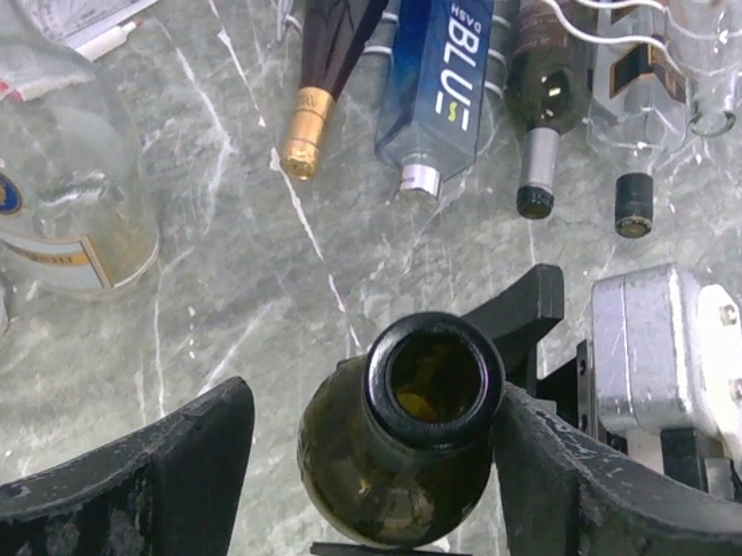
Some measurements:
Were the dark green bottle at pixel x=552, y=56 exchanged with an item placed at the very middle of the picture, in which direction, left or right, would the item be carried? right
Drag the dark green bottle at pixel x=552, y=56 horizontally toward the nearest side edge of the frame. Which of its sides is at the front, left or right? right
